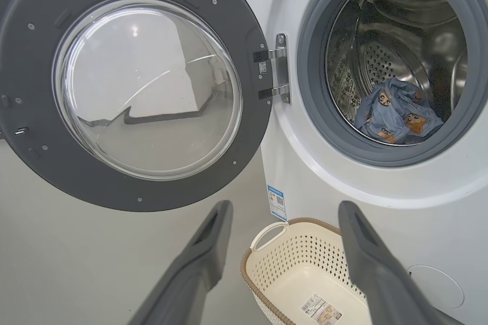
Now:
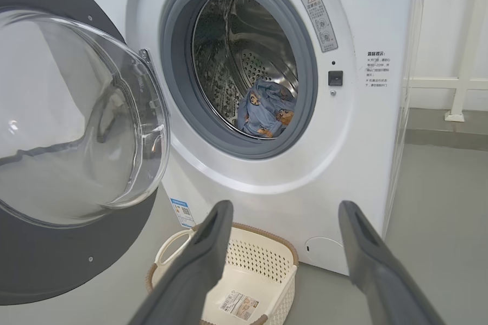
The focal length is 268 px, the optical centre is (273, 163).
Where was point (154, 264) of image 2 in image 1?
[249, 250]
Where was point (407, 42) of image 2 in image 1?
out of view
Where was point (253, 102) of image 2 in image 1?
[382, 102]
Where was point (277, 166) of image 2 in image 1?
[400, 178]
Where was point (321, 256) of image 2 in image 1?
[425, 287]
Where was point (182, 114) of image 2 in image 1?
[304, 103]
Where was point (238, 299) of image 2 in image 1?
[320, 305]
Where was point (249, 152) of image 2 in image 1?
[365, 156]
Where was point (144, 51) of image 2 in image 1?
[282, 36]
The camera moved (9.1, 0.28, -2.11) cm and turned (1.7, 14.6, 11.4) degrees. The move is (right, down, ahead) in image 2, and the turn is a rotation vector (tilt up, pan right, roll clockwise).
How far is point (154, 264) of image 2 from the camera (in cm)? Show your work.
In image 1: (249, 250)
Lens distortion: small
Corrected for the turn = (249, 250) rotated by (-1.7, -14.6, -11.4) degrees = (197, 274)
Disparity in x = 197 - 154 = 43 px
Pixels from centre = 197 - 273 = -76 px
Depth = (focal length * move right - pixels from centre * move ahead) / disparity = (268 * 9.1 - (-76) * (-2.11)) / 43 = (2438.8 - 160.36) / 43 = 2278.44 / 43 = 53.0 cm
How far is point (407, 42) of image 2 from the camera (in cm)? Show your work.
In image 1: out of view, so can't triangulate
Depth: about 31.2 cm
